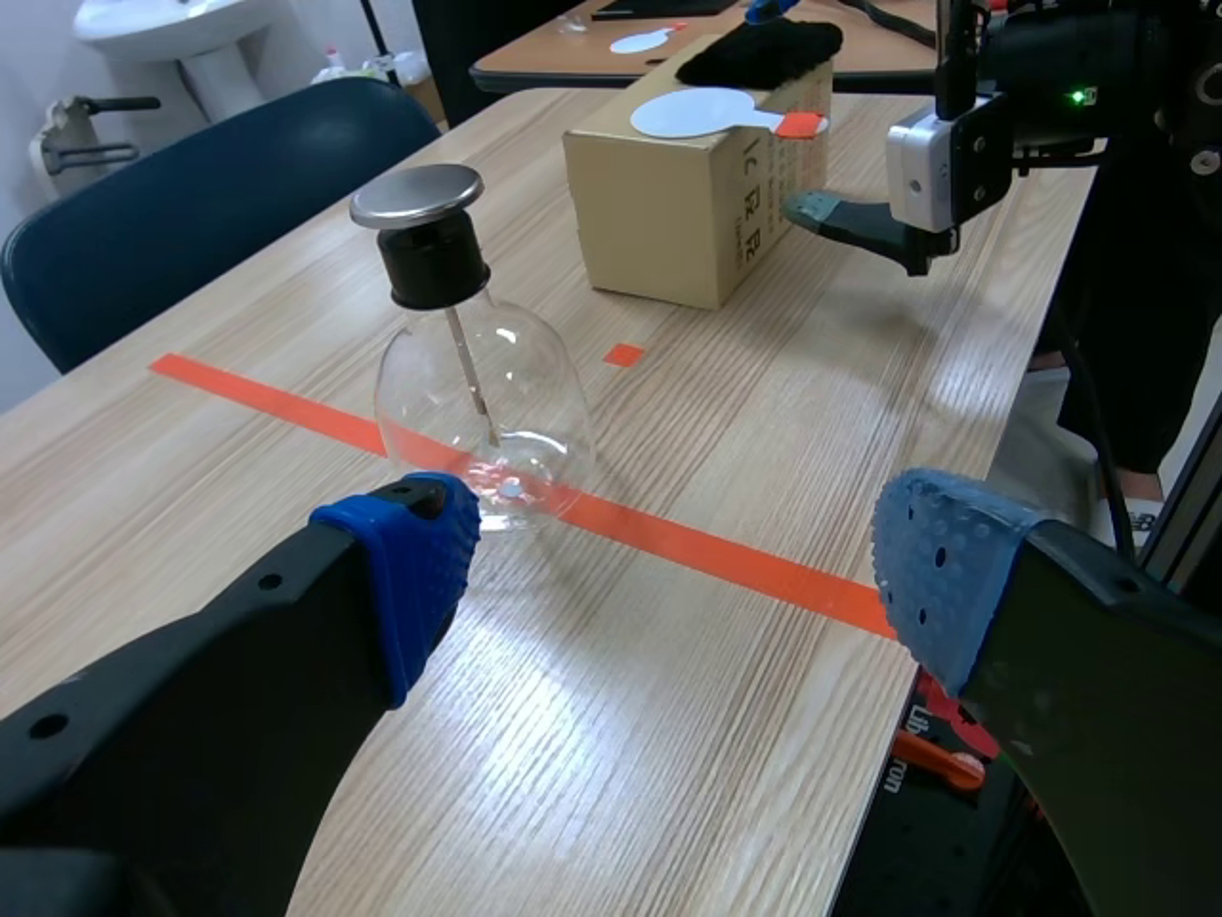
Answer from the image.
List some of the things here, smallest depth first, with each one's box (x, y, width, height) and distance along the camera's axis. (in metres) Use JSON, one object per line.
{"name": "clear glass bottle", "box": [351, 164, 243, 367], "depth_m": 0.305}
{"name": "white paddle", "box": [630, 88, 199, 51], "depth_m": 0.423}
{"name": "cardboard box", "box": [563, 36, 271, 273], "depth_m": 0.428}
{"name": "black fuzzy cloth", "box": [676, 19, 168, 73], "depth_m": 0.451}
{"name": "dark blue chair", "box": [0, 78, 439, 295], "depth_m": 0.579}
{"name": "white paddle", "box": [609, 23, 78, 30], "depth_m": 0.886}

